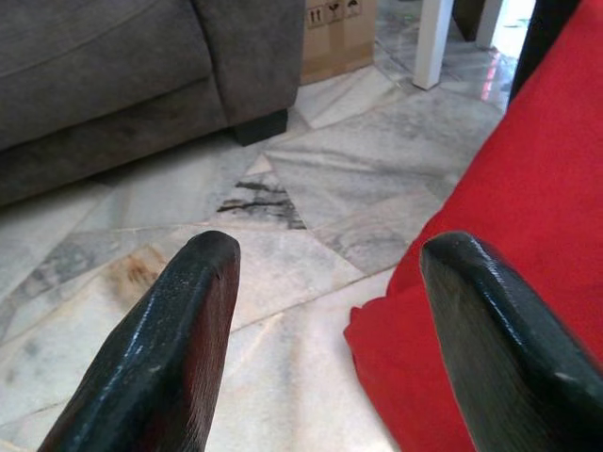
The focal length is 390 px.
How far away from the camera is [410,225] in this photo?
2.407 ft

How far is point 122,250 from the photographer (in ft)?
2.518

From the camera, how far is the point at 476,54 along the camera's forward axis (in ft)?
3.438

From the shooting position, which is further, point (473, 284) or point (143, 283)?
point (143, 283)

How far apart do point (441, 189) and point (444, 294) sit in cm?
74.0

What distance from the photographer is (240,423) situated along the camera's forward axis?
549 millimetres

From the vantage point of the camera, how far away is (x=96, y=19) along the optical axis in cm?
58.8

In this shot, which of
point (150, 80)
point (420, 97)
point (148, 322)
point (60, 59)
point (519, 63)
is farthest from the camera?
point (420, 97)

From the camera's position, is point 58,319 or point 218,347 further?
point 58,319

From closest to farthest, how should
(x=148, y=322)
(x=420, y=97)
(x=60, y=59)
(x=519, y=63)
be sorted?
(x=148, y=322) → (x=519, y=63) → (x=60, y=59) → (x=420, y=97)

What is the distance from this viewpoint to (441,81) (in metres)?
0.988

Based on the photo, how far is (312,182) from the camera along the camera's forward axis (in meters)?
0.824

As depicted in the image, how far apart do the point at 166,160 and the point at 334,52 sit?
1.691 feet

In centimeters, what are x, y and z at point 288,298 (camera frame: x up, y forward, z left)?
(-12.6, 66.6, 2.7)

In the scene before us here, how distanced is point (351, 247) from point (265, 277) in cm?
17.0

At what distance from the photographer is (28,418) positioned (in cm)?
58.8

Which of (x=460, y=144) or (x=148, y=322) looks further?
(x=460, y=144)

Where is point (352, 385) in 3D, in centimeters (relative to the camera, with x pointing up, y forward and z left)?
(-23.8, 56.6, -7.2)

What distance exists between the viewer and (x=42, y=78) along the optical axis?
1.991ft

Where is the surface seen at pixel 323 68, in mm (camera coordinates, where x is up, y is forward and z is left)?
(421, 1017, -52)

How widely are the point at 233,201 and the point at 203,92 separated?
22.7 cm

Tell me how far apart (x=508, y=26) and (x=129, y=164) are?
112.9 cm

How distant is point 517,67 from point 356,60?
0.602 m
